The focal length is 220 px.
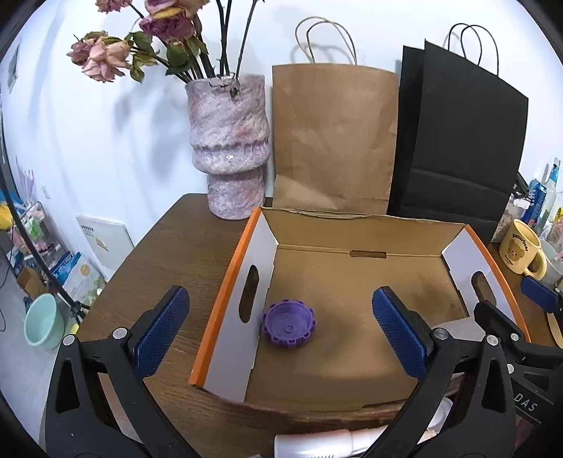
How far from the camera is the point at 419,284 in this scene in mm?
250

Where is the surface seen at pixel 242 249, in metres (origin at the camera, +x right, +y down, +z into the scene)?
(-0.037, 0.027, 0.214)

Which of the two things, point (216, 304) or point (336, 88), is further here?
point (336, 88)

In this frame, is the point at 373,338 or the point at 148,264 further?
the point at 148,264

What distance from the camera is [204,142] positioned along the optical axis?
0.282 meters

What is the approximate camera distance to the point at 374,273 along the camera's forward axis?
27.1 cm

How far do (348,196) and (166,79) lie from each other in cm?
43.8

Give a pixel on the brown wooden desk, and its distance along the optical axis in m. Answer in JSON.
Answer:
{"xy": [165, 260], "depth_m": 0.293}

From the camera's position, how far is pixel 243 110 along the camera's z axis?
10.45 inches

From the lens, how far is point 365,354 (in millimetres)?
180

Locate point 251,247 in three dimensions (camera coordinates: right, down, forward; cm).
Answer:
(-3.1, 2.6, 23.4)

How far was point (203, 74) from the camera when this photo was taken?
0.243 m

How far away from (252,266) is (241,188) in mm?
161

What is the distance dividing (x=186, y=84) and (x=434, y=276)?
1.508 feet

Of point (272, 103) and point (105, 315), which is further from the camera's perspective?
point (272, 103)

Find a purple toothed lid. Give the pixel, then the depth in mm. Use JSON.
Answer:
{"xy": [289, 322], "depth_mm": 199}

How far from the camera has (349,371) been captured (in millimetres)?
167

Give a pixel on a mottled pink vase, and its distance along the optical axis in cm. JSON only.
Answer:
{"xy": [229, 148], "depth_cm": 28.9}

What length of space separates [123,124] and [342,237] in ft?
1.878

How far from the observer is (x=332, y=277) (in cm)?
27.0
